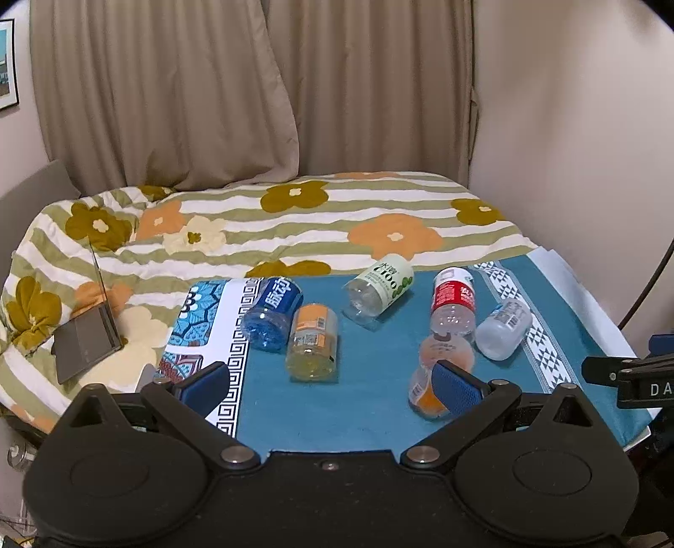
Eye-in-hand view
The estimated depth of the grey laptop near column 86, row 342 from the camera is 0.640m.
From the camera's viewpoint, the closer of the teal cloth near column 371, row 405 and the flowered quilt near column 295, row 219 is the teal cloth.
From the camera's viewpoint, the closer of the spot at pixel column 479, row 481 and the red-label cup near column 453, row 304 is the spot at pixel column 479, row 481.
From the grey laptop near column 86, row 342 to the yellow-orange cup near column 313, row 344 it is 0.699m.
